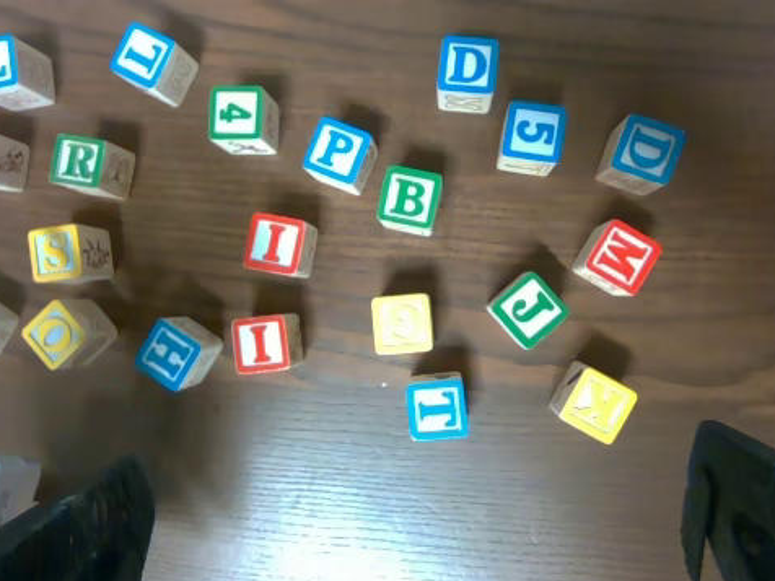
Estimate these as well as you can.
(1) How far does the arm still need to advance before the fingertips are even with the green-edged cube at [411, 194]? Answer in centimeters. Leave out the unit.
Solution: 20.3
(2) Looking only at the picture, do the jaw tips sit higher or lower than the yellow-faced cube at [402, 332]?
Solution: lower
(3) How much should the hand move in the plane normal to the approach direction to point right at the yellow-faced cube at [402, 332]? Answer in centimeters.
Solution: left 0.2, down 6.5
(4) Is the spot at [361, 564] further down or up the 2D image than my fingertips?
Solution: down
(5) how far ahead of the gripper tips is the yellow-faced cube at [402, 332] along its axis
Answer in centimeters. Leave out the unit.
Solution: 17.2
